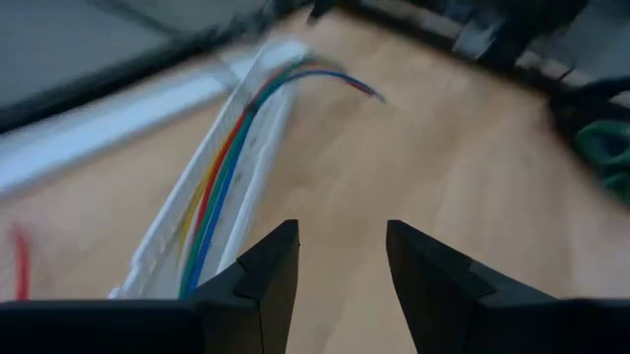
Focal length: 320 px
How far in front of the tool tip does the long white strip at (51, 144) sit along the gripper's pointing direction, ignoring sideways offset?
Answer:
Around 166 mm to go.
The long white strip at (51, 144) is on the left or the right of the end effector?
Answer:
Left, as far as I can tell.
